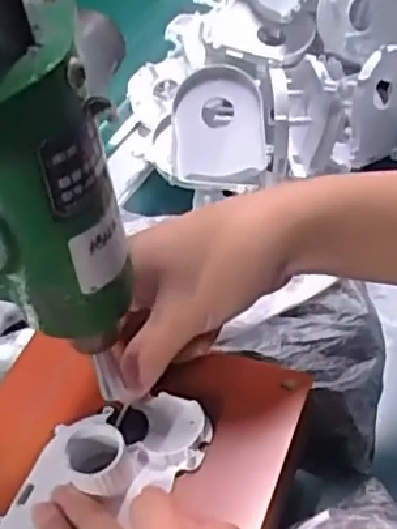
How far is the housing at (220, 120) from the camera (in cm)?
53.1
